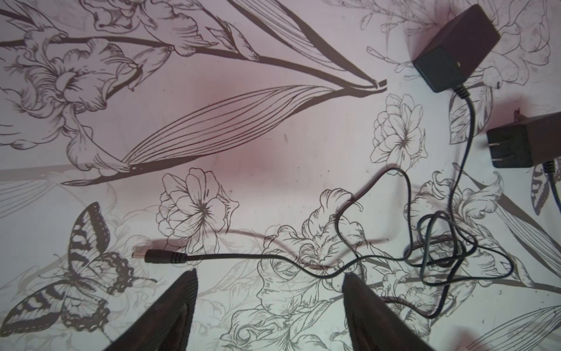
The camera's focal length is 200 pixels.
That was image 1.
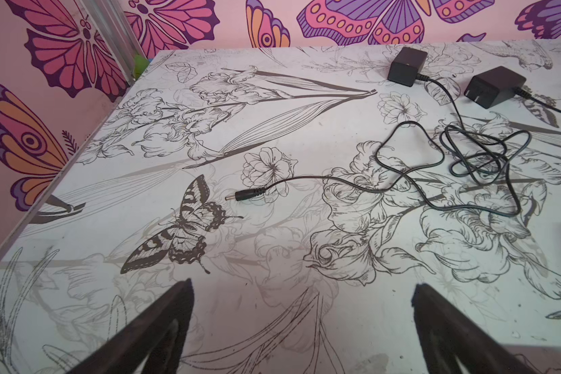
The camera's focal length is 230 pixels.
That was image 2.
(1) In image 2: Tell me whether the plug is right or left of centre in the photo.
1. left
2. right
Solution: 2.
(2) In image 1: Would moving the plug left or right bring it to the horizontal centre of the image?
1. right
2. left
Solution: 2.
